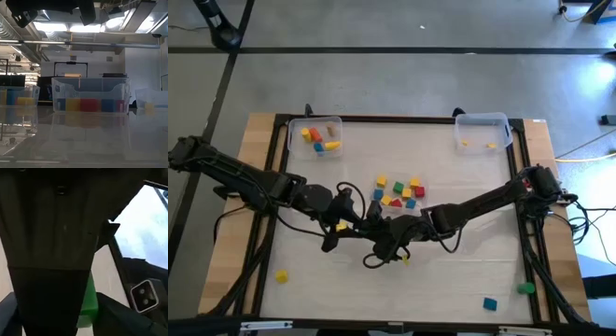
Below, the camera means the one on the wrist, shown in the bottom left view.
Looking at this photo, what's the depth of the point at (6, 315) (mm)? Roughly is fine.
74
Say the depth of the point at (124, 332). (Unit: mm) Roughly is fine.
74
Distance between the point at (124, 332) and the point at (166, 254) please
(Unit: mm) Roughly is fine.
1983
